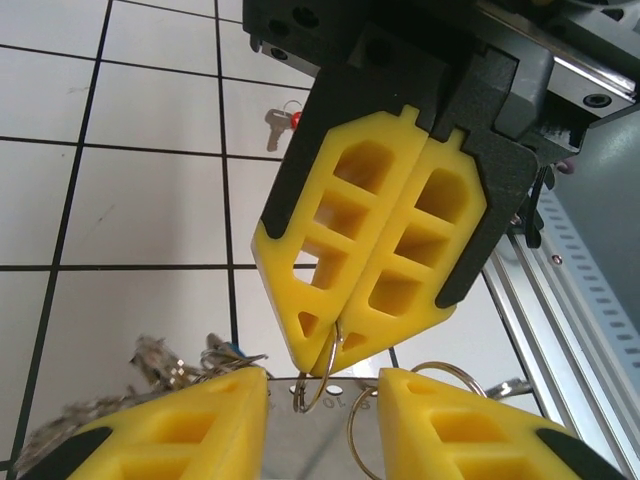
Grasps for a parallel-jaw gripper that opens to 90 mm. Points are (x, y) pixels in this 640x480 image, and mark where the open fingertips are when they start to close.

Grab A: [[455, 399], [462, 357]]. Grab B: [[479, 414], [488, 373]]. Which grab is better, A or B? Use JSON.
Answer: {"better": "A", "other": "misses"}

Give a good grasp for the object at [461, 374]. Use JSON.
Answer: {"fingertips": [[455, 399], [465, 359]]}

